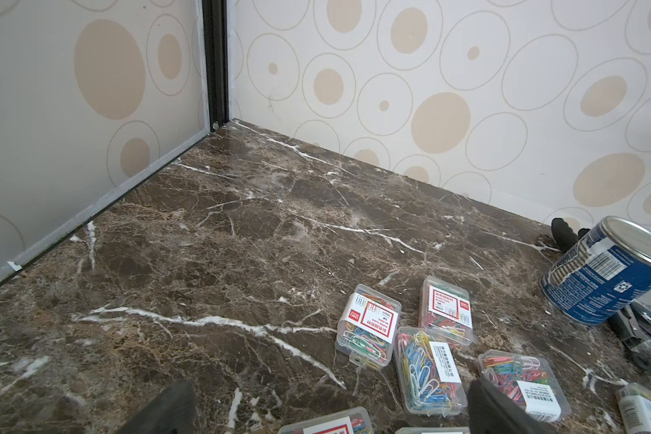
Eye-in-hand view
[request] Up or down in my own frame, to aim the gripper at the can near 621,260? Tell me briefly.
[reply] It's down.
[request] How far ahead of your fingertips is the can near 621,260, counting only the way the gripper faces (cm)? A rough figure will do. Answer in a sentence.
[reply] The remaining forward travel before the fingers are even with the can near 621,260 is 21 cm.
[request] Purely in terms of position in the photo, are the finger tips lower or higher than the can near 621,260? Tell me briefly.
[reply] The finger tips are lower in the photo.
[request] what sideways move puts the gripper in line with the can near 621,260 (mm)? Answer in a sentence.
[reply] Seen from the wrist camera, the can near 621,260 is offset from the fingertips by 340 mm to the right.
